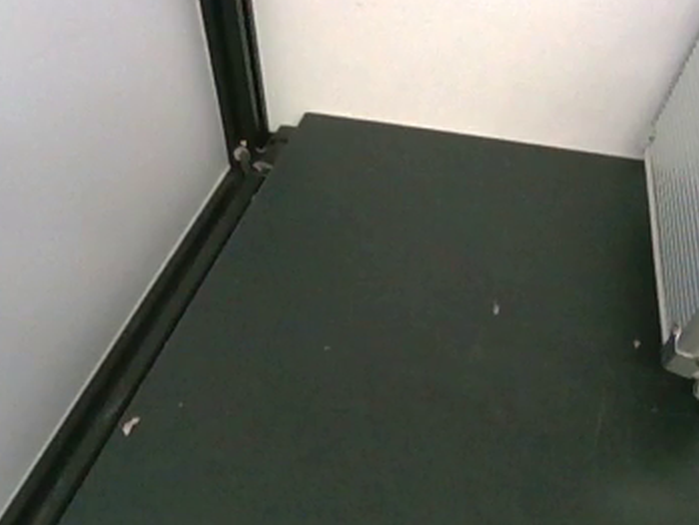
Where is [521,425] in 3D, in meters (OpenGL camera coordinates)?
(0.094, -0.089, -0.422)

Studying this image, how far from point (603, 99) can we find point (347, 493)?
34.2cm

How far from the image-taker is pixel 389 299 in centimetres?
49.5

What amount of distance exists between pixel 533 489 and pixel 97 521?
0.22m

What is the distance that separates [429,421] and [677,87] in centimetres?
26.4

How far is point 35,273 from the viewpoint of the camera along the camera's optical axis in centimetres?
45.0

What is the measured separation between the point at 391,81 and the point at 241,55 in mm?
117

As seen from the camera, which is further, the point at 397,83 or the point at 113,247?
the point at 397,83

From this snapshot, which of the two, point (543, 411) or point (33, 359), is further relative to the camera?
point (33, 359)

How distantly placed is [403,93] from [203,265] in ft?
0.67

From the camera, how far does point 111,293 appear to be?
0.53 m

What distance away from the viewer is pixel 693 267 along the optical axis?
15.41 inches

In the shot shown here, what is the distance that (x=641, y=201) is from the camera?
0.56 meters

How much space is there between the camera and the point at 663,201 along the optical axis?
464mm

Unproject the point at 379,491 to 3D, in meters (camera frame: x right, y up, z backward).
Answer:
(0.015, -0.117, -0.396)

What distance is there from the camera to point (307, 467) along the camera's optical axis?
409 mm

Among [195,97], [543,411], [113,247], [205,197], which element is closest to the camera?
[543,411]

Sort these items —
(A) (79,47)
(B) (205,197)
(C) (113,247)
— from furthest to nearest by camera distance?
1. (B) (205,197)
2. (C) (113,247)
3. (A) (79,47)

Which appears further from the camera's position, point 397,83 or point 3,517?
point 397,83

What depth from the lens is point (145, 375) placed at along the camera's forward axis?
0.48 m

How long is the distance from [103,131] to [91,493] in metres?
0.22

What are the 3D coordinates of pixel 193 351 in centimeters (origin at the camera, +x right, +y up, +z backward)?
(-9.4, -5.4, -47.1)

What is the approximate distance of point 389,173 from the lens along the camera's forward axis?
23.30 inches
